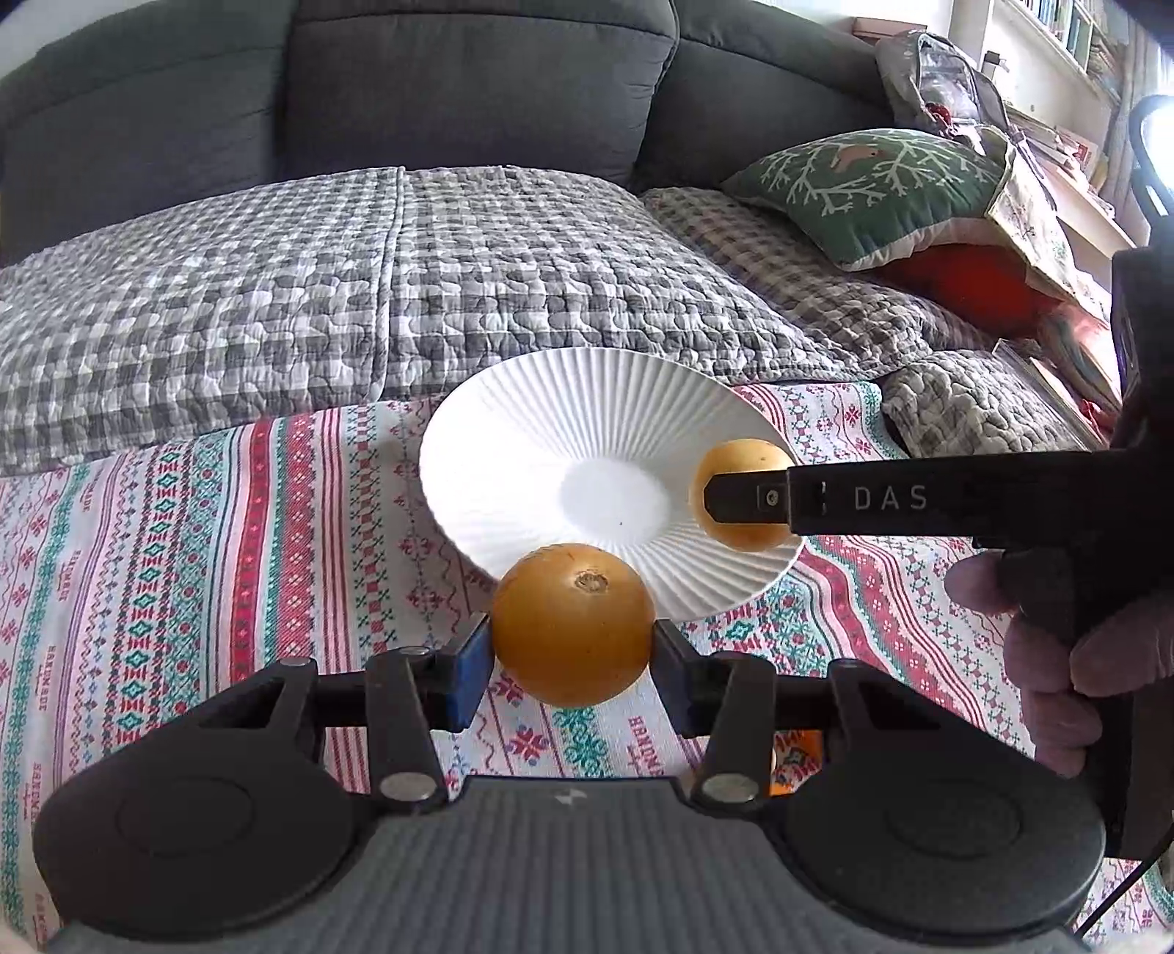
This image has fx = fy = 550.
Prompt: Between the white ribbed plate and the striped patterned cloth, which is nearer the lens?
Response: the striped patterned cloth

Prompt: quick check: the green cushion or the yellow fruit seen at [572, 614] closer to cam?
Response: the yellow fruit

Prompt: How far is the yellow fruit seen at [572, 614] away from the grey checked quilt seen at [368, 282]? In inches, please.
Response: about 12.4 inches

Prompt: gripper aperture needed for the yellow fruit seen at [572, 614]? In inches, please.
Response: about 1.6 inches

